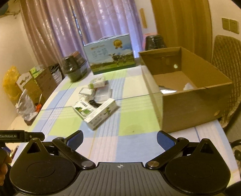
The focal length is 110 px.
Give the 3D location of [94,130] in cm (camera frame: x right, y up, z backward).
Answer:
(-8.1, -8.2, -35.1)

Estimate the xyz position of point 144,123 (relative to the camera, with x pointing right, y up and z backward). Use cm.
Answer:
(7.3, -5.5, -32.8)

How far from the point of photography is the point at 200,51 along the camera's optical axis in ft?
2.194

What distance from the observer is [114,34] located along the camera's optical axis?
4.313 feet

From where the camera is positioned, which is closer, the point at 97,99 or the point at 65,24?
the point at 97,99

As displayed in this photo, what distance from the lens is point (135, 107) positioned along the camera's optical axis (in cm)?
39.1

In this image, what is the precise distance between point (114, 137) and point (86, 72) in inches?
23.71

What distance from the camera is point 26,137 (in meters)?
0.141

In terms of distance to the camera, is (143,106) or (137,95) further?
(137,95)

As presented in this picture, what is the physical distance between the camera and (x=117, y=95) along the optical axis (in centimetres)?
47.2

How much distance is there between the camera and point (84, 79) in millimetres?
684

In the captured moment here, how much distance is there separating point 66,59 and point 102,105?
1.422 ft

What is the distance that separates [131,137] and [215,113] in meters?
0.256

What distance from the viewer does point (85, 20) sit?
1.176 metres

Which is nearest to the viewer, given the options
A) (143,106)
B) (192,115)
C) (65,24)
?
(192,115)

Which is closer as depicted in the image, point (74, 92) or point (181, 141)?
point (181, 141)

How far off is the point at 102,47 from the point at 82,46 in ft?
3.463

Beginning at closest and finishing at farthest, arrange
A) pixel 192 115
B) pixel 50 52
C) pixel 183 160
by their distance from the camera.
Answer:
pixel 183 160
pixel 192 115
pixel 50 52

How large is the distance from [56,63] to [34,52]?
547 mm

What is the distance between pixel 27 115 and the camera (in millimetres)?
937

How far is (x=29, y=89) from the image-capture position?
1.024 meters

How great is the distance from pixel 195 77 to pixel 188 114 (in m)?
0.245

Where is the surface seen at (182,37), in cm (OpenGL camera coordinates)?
(45.6, 48.8, -62.2)
